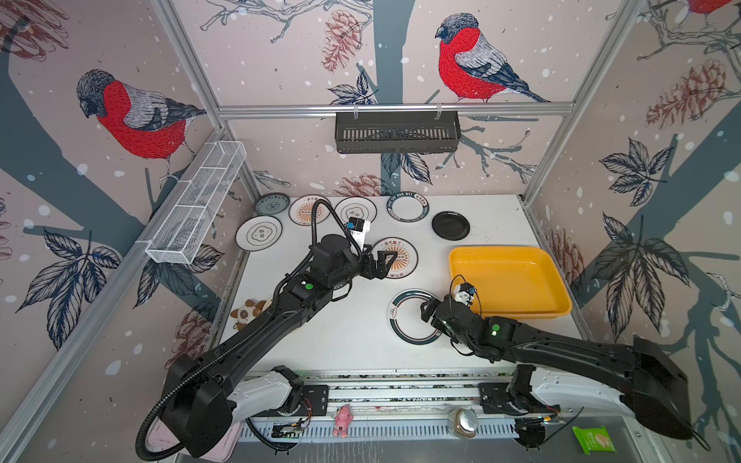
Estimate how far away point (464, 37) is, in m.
0.81
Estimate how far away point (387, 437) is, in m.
0.70
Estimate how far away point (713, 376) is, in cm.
56.7
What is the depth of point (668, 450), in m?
0.68
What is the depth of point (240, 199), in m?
1.13
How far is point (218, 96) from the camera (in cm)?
92.0
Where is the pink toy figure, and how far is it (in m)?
(344, 416), 0.695 m
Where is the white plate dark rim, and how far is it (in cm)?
(258, 232), 111.2 cm
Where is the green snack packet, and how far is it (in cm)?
(594, 439), 67.7 cm
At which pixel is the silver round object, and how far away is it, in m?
(463, 422), 0.624 m
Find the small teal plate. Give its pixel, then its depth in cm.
(271, 203), 121.4 cm
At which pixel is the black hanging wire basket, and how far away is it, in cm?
(379, 132), 107.3 cm
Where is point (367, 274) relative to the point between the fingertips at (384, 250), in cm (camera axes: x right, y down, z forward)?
-4.1, 4.8, -8.7
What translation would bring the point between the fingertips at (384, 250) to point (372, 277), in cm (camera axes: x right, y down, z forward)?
-2.9, 5.4, -9.5
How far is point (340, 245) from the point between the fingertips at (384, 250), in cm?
19.9
